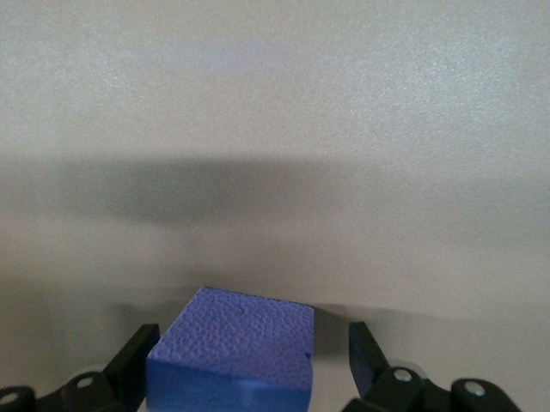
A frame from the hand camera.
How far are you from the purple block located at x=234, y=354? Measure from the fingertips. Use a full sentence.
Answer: Measured at the fingertips, my distance to the purple block located at x=234, y=354 is 3.9 cm.
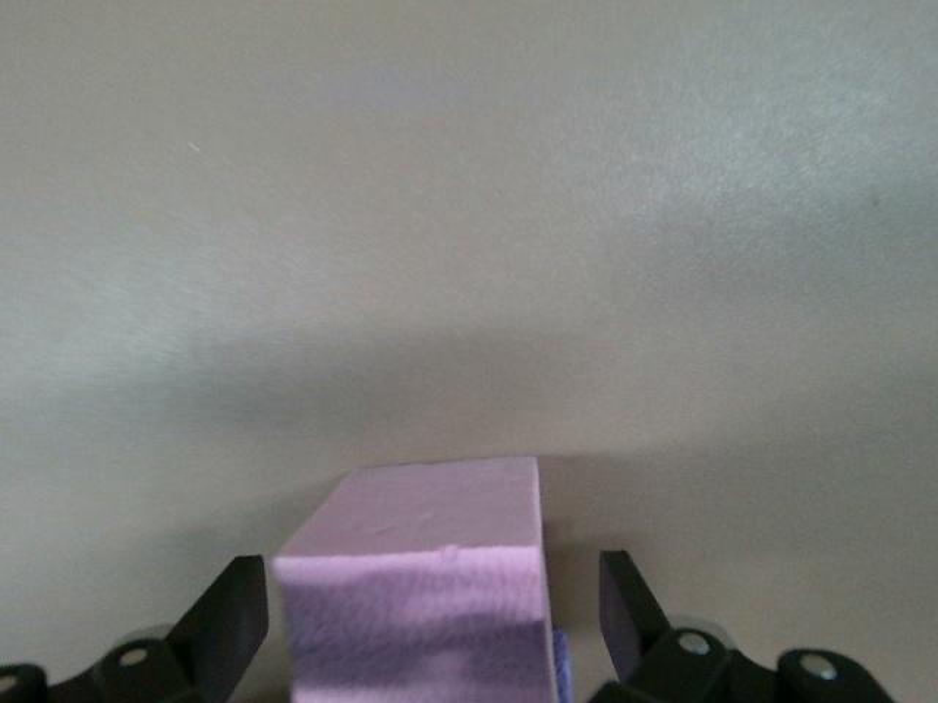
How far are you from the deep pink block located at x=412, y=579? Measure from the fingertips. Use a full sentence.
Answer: Measured at the fingertips, my distance to the deep pink block located at x=412, y=579 is 4.3 cm.
